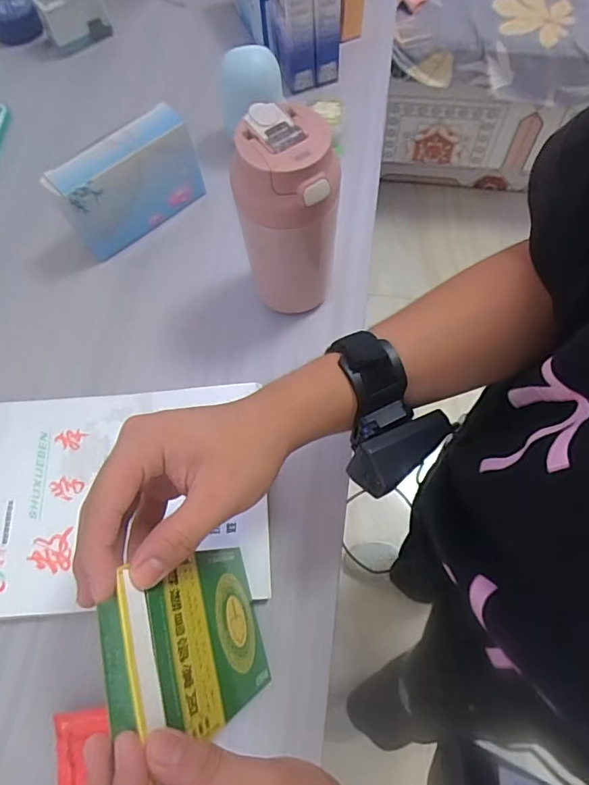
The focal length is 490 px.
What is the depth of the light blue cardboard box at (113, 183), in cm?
49.3
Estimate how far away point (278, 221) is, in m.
0.372
